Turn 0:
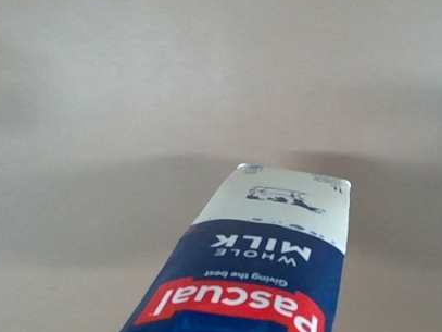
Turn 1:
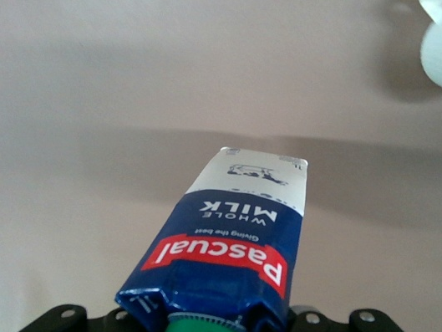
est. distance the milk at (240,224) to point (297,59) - 24 centimeters
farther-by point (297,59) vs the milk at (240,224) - 19 centimeters
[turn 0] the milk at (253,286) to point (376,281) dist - 32 centimeters
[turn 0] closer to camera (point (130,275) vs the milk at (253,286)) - The milk at (253,286)
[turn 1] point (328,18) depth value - 30 centimeters
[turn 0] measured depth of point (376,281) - 39 centimeters
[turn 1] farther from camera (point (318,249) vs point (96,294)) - Point (96,294)
